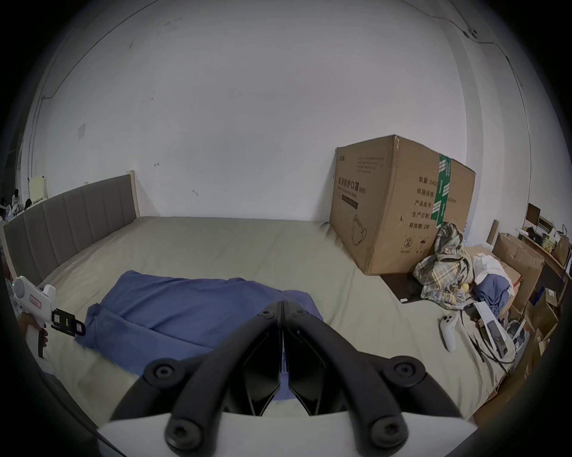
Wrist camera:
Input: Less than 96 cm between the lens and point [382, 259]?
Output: Yes
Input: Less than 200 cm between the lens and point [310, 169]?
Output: Yes
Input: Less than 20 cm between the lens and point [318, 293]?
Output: No
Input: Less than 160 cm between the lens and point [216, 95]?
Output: Yes
